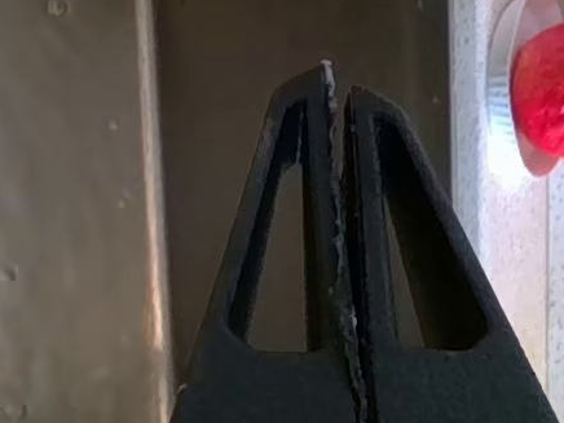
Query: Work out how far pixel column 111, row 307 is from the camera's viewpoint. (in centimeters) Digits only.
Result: 50.9
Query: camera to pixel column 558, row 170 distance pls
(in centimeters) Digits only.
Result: 51.6
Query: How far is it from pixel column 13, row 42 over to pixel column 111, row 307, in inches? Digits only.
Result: 6.7
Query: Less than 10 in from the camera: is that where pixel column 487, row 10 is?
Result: nope
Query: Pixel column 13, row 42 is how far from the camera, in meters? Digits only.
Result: 0.431
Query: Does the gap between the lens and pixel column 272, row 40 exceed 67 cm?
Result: nope
